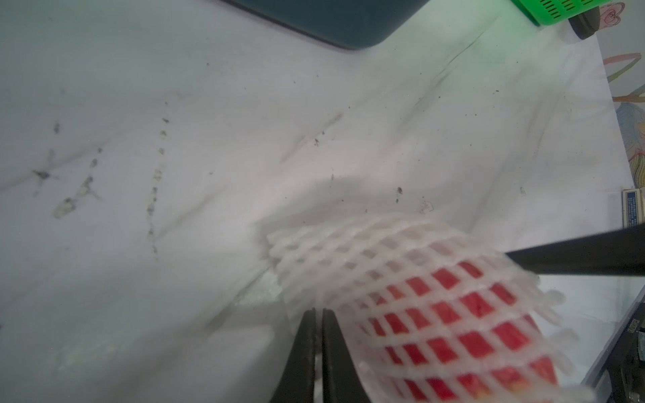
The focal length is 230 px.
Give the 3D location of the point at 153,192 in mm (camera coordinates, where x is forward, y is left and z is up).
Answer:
(78, 58, 1)

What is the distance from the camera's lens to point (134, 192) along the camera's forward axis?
0.076 metres

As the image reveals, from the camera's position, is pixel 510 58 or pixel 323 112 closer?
pixel 323 112

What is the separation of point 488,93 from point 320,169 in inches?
7.48

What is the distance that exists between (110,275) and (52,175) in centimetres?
3.3

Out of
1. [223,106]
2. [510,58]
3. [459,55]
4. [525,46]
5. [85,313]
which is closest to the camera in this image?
[85,313]

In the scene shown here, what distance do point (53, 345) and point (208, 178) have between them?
6.1cm

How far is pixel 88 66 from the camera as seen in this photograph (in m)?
0.074

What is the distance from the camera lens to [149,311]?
0.246 feet

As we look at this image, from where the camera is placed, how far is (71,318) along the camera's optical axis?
0.217 feet

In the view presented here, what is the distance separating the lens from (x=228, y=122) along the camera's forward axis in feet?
0.302

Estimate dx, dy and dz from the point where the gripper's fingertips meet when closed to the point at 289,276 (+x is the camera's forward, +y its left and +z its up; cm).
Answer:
(0.2, 1.3, 1.8)

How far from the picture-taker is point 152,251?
0.251ft

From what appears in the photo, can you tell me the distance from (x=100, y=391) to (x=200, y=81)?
0.101 metres

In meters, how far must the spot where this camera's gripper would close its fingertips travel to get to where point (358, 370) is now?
0.031

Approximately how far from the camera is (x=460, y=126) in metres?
0.171

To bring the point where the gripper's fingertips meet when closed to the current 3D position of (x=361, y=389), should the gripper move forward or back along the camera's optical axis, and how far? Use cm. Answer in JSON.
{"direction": "back", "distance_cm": 3.7}

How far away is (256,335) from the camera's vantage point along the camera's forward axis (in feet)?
0.295

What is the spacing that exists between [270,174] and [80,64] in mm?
69

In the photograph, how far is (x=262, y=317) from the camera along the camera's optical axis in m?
0.092

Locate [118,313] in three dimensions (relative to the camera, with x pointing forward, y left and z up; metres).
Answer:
(0.071, 0.063, -0.035)

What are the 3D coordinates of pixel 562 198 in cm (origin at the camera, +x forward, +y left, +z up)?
(24.6, -26.6, -0.3)

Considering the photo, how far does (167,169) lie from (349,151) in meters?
0.080

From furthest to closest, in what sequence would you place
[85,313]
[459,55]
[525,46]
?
[525,46]
[459,55]
[85,313]

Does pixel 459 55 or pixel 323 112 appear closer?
pixel 323 112

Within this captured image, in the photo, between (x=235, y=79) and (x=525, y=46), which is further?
(x=525, y=46)

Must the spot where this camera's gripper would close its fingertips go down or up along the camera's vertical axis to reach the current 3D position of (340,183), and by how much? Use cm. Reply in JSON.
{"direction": "up", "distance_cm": 5.6}
